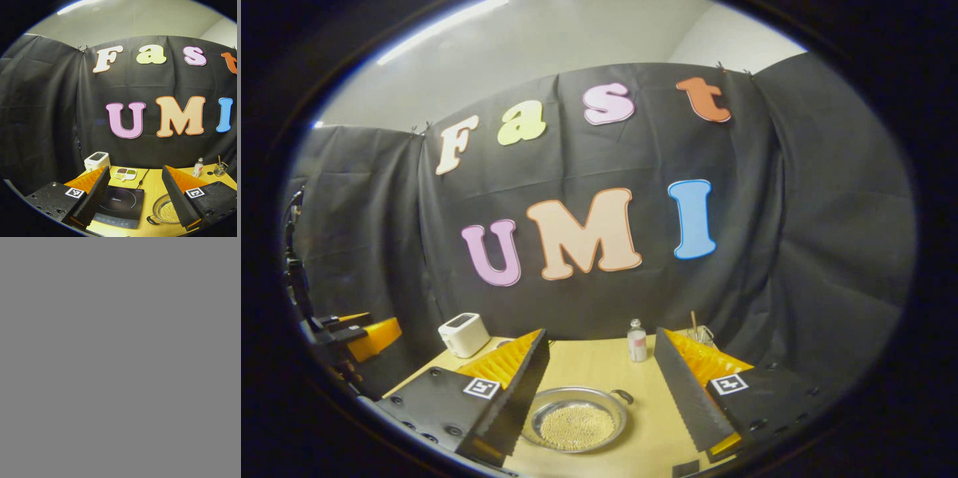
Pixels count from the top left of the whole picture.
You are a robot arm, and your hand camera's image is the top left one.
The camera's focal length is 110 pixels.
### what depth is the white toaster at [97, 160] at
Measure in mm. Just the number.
678

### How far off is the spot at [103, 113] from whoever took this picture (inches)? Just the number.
32.5

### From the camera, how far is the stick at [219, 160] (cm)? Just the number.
42.1

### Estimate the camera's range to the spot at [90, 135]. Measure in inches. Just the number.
35.0

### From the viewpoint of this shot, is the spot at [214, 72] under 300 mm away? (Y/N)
N.

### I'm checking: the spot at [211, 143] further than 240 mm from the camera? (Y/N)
Y.

